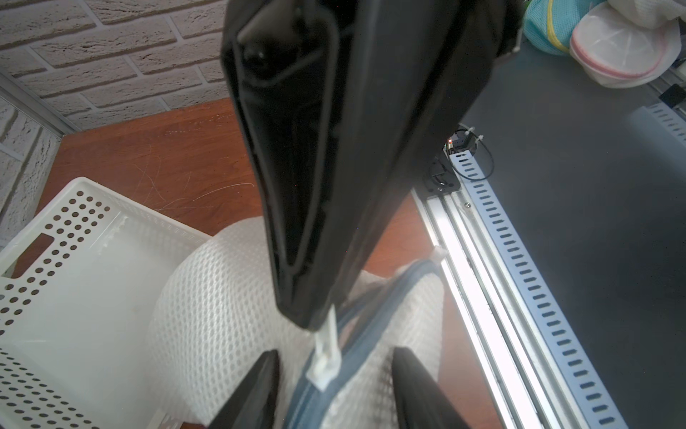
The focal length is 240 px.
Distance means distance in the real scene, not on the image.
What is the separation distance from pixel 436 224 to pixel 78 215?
22.64 inches

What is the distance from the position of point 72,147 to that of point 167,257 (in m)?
0.386

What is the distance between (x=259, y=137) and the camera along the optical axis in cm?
6.9

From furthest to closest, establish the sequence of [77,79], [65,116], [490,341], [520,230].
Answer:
[65,116]
[77,79]
[520,230]
[490,341]

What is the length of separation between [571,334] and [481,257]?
13.1 cm

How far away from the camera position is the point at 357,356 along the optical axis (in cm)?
8.3

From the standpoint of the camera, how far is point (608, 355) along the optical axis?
296 millimetres

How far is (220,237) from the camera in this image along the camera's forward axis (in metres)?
0.143

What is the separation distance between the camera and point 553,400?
11.11 inches

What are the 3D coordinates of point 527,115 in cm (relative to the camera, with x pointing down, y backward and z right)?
(-18.6, -45.4, 35.8)

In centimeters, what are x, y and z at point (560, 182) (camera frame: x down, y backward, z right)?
(-6.0, -39.3, 36.3)

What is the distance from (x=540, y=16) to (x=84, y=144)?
39.31 inches

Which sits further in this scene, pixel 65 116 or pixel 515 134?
pixel 65 116

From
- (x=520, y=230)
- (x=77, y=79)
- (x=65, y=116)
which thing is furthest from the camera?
(x=65, y=116)

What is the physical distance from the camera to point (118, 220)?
0.433 metres

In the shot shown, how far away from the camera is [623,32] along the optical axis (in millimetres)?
418

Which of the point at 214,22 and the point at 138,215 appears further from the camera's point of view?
the point at 214,22

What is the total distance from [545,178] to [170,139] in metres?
0.718

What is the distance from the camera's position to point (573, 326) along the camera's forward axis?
31.2 centimetres

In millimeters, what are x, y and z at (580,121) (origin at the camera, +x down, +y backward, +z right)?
(-171, -437, 441)

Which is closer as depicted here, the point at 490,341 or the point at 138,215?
the point at 490,341

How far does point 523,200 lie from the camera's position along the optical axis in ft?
1.270
